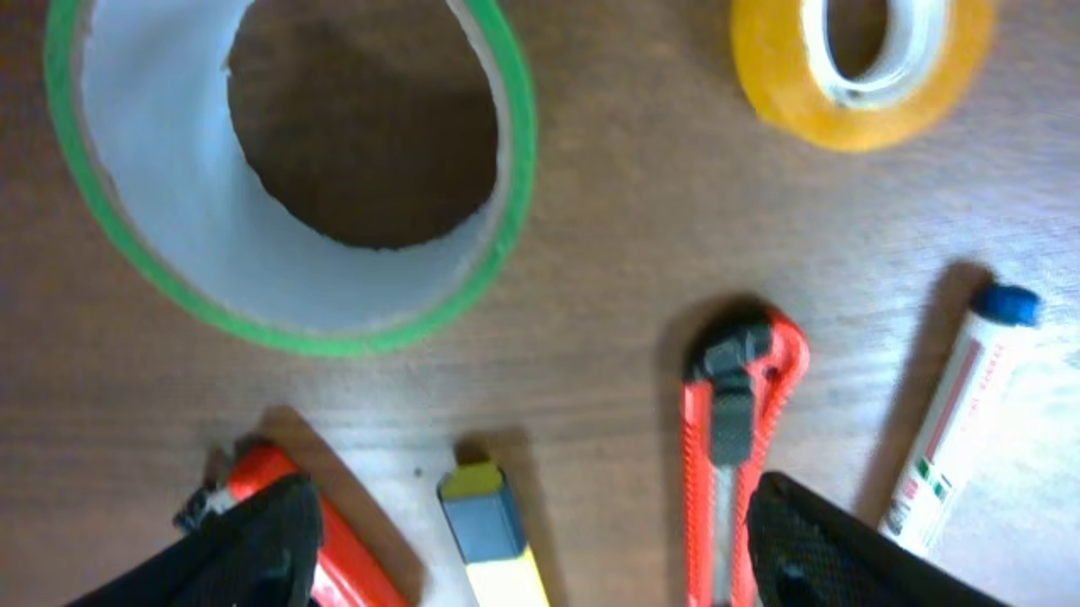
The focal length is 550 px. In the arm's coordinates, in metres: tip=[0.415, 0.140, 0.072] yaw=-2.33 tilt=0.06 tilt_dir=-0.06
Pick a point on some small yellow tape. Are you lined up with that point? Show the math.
Small yellow tape: at (861, 61)
Spot straight below the gripper: (548, 307)
Gap right in the image ≈ 0.080 m
Gap up in the image ≈ 0.071 m
Image right, in the arm's axes = (cos(yaw), sin(yaw)) = (cos(-2.33), sin(-2.33)) = (-0.688, -0.725)
Image up, in the arm's axes = (-sin(yaw), cos(yaw)) = (0.725, -0.688)
Move = gap right × image right + gap up × image up = 0.080 × (-0.688, -0.725) + 0.071 × (0.725, -0.688) = (-0.004, -0.107) m
Target = tip + move = (0.415, 0.140) + (-0.004, -0.107) = (0.411, 0.033) m
Length of the move = √((-0.004)² + (-0.107)²) = 0.107 m
Lined up (within 0.02 m)? 0.107 ≥ 0.02, so no
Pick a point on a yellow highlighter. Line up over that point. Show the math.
Yellow highlighter: at (490, 538)
Spot straight below the gripper: (548, 307)
Gap right in the image ≈ -0.018 m
Gap up in the image ≈ -0.081 m
Image right, in the arm's axes = (cos(yaw), sin(yaw)) = (cos(-2.33), sin(-2.33)) = (-0.688, -0.725)
Image up, in the arm's axes = (-sin(yaw), cos(yaw)) = (0.725, -0.688)
Move = gap right × image right + gap up × image up = -0.018 × (-0.688, -0.725) + (-0.081) × (0.725, -0.688) = (-0.046, 0.069) m
Target = tip + move = (0.415, 0.140) + (-0.046, 0.069) = (0.369, 0.209) m
Length of the move = √((-0.046)² + 0.069²) = 0.083 m
Lined up before moving (within 0.02 m)? 0.083 ≥ 0.02, so no
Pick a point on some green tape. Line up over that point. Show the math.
Green tape: at (286, 169)
Spot straight below the gripper: (548, 307)
Gap right in the image ≈ -0.075 m
Gap up in the image ≈ 0.042 m
Image right, in the arm's axes = (cos(yaw), sin(yaw)) = (cos(-2.33), sin(-2.33)) = (-0.688, -0.725)
Image up, in the arm's axes = (-sin(yaw), cos(yaw)) = (0.725, -0.688)
Move = gap right × image right + gap up × image up = -0.075 × (-0.688, -0.725) + 0.042 × (0.725, -0.688) = (0.082, 0.025) m
Target = tip + move = (0.415, 0.140) + (0.082, 0.025) = (0.497, 0.165) m
Length of the move = √(0.082² + 0.025²) = 0.086 m
Lined up before moving (within 0.02 m)? 0.086 ≥ 0.02, so no
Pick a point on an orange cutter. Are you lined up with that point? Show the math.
Orange cutter: at (731, 456)
Spot straight below the gripper: (548, 307)
Gap right in the image ≈ 0.060 m
Gap up in the image ≈ -0.046 m
Image right, in the arm's axes = (cos(yaw), sin(yaw)) = (cos(-2.33), sin(-2.33)) = (-0.688, -0.725)
Image up, in the arm's axes = (-sin(yaw), cos(yaw)) = (0.725, -0.688)
Move = gap right × image right + gap up × image up = 0.060 × (-0.688, -0.725) + (-0.046) × (0.725, -0.688) = (-0.075, -0.012) m
Target = tip + move = (0.415, 0.140) + (-0.075, -0.012) = (0.340, 0.128) m
Length of the move = √((-0.075)² + (-0.012)²) = 0.076 m
Lined up (within 0.02 m)? 0.076 ≥ 0.02, so no
